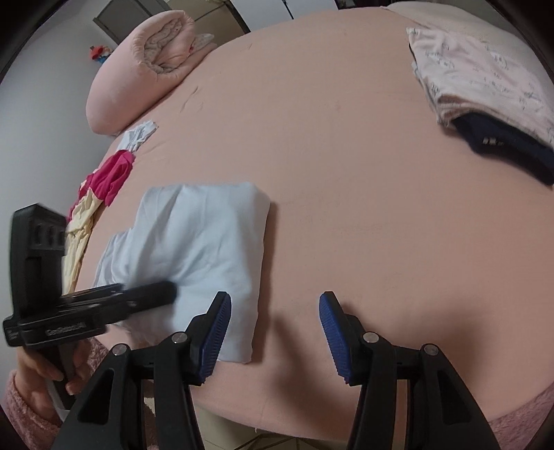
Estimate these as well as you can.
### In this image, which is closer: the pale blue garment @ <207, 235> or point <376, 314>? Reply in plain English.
In the depth comparison of the pale blue garment @ <207, 235> and point <376, 314>, the closer one is point <376, 314>.

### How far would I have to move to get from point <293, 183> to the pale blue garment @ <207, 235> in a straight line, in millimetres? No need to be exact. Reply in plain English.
Between point <293, 183> and the pale blue garment @ <207, 235>, the distance is 102 millimetres.

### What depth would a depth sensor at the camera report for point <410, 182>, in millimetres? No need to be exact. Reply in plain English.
The distance from the camera to point <410, 182> is 160 millimetres.

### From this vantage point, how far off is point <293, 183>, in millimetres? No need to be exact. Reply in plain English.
In this image, the depth of point <293, 183> is roughly 214 millimetres.

